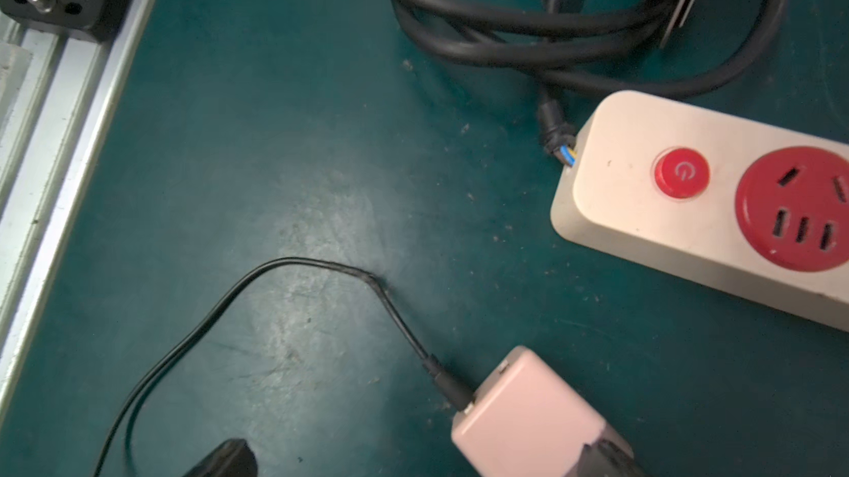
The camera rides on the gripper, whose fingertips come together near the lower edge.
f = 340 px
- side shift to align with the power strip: 11.1 centimeters to the right
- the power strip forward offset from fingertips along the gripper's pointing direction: 5.0 centimeters
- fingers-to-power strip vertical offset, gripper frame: 5.4 centimeters up
